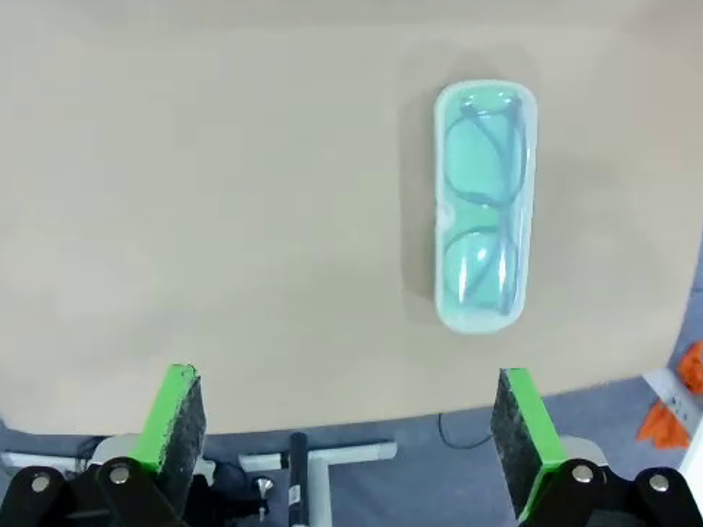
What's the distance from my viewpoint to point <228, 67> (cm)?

28 centimetres

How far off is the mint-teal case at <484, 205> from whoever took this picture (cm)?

31 centimetres

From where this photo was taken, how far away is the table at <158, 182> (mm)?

305 millimetres

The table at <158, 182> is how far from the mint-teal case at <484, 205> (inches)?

8 inches

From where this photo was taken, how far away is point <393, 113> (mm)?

302 millimetres

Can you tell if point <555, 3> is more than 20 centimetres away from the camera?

yes

